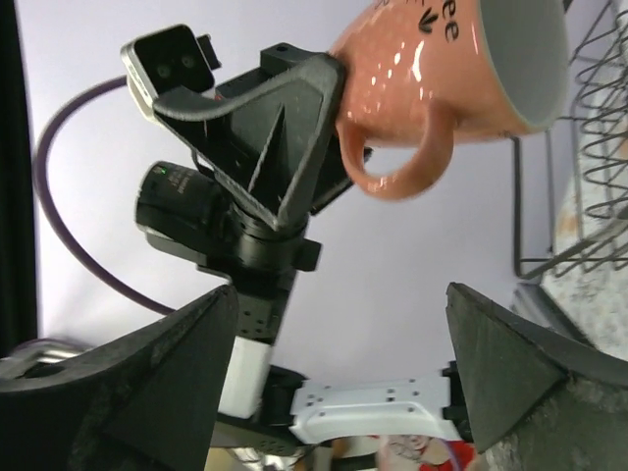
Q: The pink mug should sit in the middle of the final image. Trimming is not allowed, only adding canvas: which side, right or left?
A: Right
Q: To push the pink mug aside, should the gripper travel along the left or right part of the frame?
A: Right
